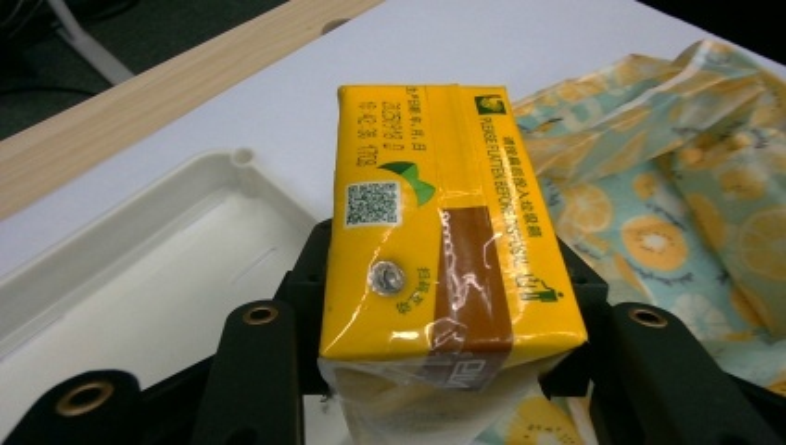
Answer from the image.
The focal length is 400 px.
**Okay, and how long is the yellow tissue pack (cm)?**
6.6 centimetres.

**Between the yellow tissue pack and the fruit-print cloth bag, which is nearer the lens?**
The yellow tissue pack.

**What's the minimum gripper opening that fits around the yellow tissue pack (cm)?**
4.1 centimetres.

